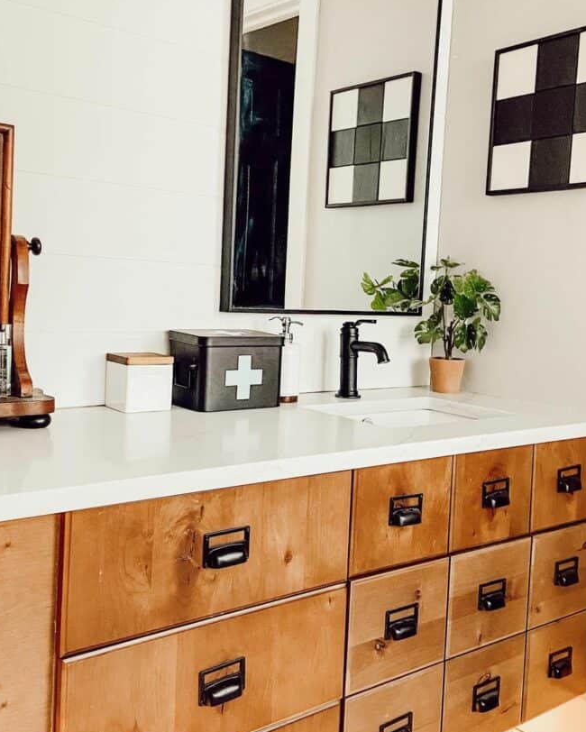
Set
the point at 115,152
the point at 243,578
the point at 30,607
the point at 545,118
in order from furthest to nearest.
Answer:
the point at 545,118
the point at 115,152
the point at 243,578
the point at 30,607

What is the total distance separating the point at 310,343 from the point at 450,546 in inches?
27.0

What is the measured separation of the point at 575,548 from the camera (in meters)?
1.90

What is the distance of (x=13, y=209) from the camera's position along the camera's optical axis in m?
1.58

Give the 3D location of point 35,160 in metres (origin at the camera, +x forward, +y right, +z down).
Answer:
(1.60, -0.52, -0.41)

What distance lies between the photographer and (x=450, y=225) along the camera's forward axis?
2308mm

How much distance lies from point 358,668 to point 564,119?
4.56 feet

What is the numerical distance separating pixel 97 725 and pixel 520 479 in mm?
1000

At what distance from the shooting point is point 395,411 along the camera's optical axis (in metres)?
2.05

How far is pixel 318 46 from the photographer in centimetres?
197

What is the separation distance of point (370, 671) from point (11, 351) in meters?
0.89

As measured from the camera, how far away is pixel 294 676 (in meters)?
1.40

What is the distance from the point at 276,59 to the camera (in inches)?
75.2

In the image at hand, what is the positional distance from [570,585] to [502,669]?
27 centimetres

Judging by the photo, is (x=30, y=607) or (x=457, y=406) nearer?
(x=30, y=607)

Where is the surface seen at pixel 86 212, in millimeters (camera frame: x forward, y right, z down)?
(1680, -436, -324)

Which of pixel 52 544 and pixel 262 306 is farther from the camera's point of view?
pixel 262 306

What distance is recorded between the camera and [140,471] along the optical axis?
3.88 feet

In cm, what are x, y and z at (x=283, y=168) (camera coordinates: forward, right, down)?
(196, -2, -49)

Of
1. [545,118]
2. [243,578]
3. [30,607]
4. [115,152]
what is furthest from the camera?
[545,118]

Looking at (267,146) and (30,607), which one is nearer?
(30,607)

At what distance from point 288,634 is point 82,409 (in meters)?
0.64

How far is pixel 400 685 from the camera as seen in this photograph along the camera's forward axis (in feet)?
5.15
